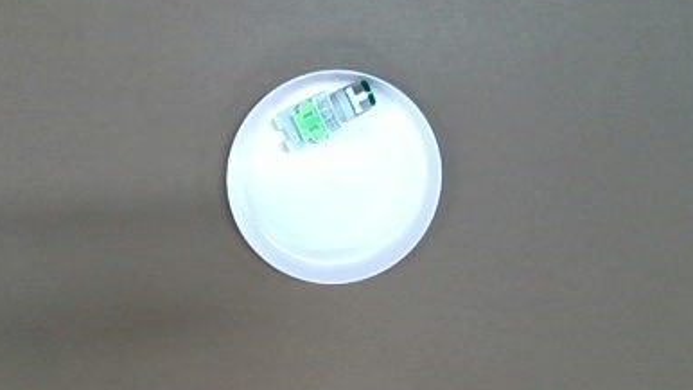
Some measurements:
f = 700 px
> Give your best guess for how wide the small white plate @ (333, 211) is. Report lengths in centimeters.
approximately 18.4 cm
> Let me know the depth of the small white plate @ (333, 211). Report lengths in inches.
approximately 24.2 in
